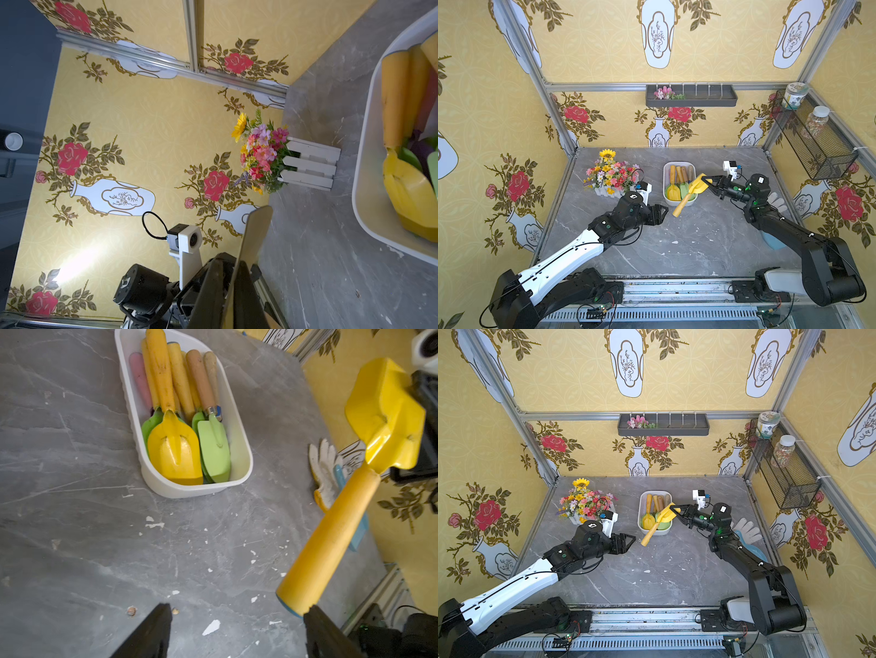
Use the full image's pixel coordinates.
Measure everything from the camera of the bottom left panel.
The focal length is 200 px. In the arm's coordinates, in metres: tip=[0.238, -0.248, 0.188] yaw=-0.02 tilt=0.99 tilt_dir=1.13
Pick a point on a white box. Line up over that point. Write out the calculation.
White box: pixel (182, 490)
Spot straight below the gripper: (152, 602)
Gap right in the picture ≈ 0.005 m
Gap up in the picture ≈ 0.113 m
Picture right, in the arm's axes = (cos(yaw), sin(yaw)) = (cos(-0.02), sin(-0.02)) = (1.000, -0.020)
Picture up, in the arm's axes = (-sin(yaw), cos(yaw)) = (0.020, 1.000)
Move = gap right × picture right + gap up × picture up = 0.005 × (1.000, -0.020) + 0.113 × (0.020, 1.000) = (0.007, 0.113) m
Target = tip + move = (0.238, -0.248) + (0.007, 0.113) = (0.245, -0.135) m
Distance to move = √(0.007² + 0.113²) = 0.113 m
Lined up before moving (within 0.02 m)? 0.113 ≥ 0.02, so no
